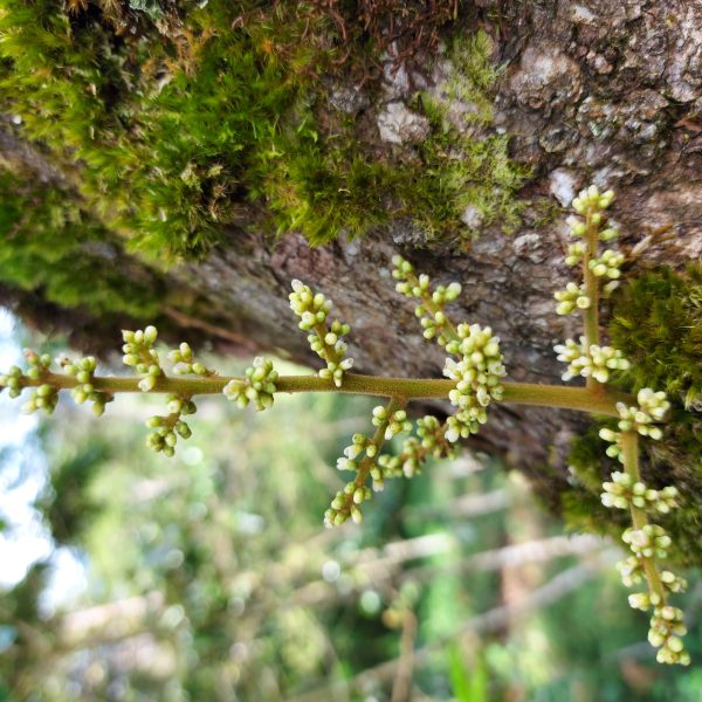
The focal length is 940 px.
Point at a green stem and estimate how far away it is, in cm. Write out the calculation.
Pixel: (369, 387)
Endpoints: (27, 378), (631, 397)
Apparent span = sqrt((631 - 27)^2 + (397 - 378)^2) = 604 px
Physical span ≈ 12.0 cm
Depth = focal length * physical span / apparent span = 940 * 12.0 / 604 = 18.7 cm
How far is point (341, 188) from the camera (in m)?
0.194
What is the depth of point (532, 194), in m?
0.192
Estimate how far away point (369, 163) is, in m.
0.194
